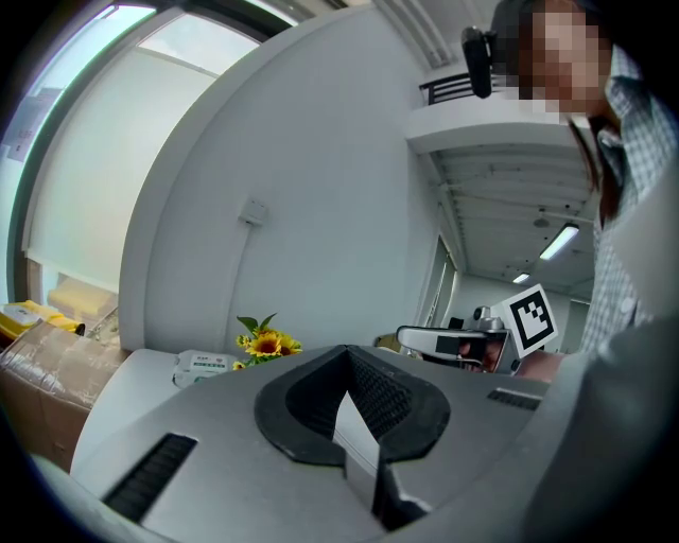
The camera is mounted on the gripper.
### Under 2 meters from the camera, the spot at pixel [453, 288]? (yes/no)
No.

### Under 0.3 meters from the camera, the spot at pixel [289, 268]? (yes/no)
No.

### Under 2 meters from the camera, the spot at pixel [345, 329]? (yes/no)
Yes.

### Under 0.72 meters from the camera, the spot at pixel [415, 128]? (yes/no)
No.

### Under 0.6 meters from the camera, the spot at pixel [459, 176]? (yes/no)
No.

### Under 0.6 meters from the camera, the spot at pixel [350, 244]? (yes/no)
No.

